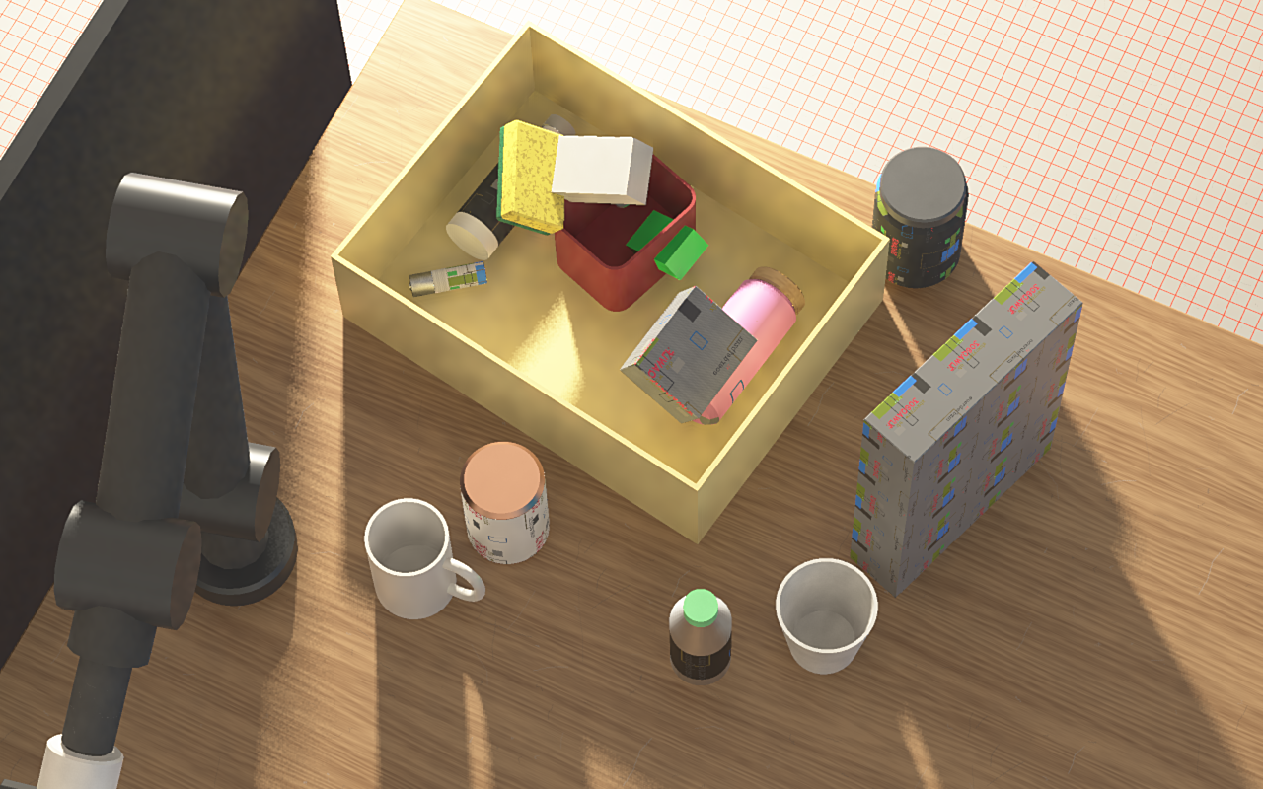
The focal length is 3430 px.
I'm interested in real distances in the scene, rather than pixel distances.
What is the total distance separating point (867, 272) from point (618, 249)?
26.0 centimetres

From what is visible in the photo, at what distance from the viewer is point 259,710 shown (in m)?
3.013

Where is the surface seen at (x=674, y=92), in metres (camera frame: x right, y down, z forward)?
(0.051, -0.361, 4.095)

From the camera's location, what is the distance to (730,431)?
3116 mm

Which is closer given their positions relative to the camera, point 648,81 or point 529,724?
point 529,724

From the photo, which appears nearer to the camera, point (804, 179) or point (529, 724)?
point (529, 724)

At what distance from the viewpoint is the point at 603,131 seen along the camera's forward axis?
3.251 meters

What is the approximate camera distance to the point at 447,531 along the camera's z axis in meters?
2.972

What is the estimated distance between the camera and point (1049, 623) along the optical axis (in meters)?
3.034

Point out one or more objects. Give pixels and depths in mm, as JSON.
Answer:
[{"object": "bin", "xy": [609, 233], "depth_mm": 3202}, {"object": "can", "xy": [504, 502], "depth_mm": 2974}]

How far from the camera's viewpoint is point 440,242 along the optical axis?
3.205 metres

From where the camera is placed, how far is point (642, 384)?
3.035m

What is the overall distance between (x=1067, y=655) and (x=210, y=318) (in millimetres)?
836

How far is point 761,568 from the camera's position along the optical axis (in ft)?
10.045

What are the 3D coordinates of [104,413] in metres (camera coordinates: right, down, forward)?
(-0.506, 0.018, 3.296)

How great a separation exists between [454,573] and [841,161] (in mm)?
1172

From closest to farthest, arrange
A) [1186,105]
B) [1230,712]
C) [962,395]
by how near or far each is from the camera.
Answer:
[962,395] → [1230,712] → [1186,105]

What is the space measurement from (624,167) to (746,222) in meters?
0.184
